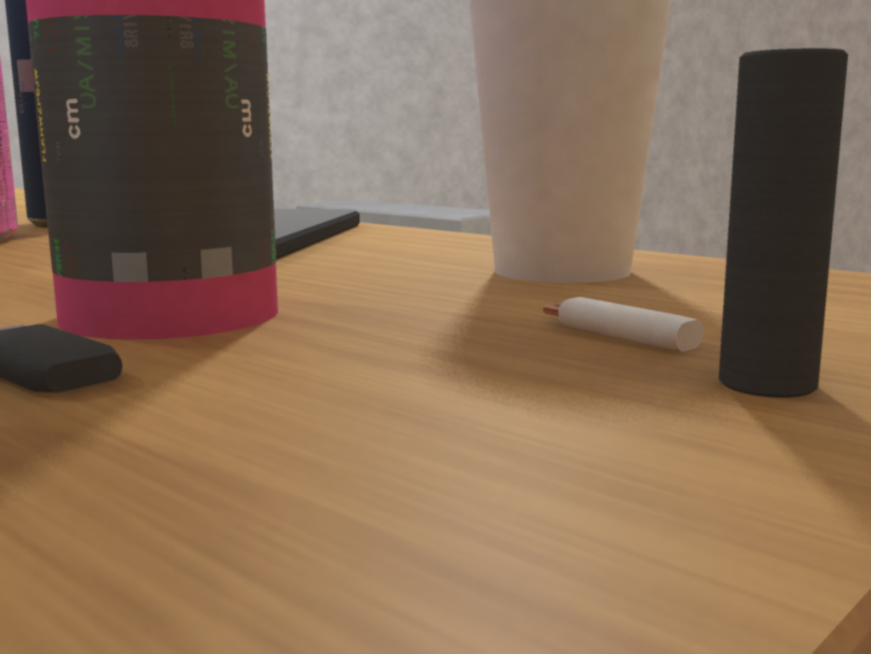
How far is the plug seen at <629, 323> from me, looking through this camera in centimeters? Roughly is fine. 23 cm
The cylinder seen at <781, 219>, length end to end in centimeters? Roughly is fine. 7 cm
